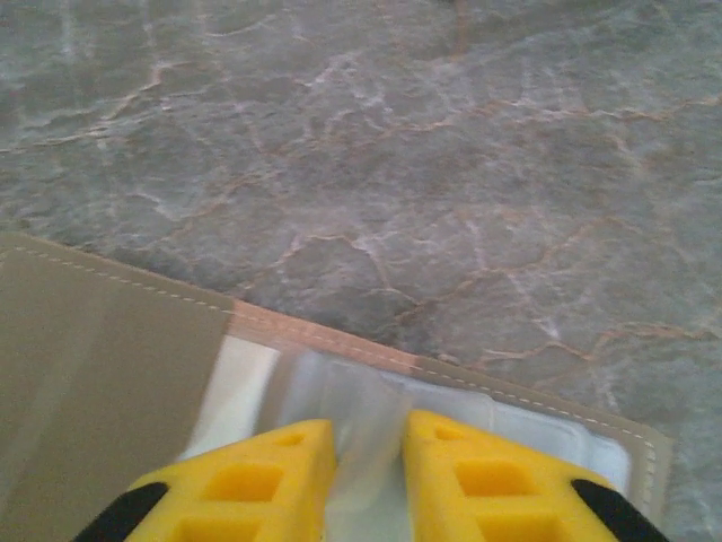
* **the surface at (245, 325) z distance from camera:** 10.3 cm.
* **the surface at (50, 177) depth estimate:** 11.0 cm.
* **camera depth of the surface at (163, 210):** 10.8 cm.
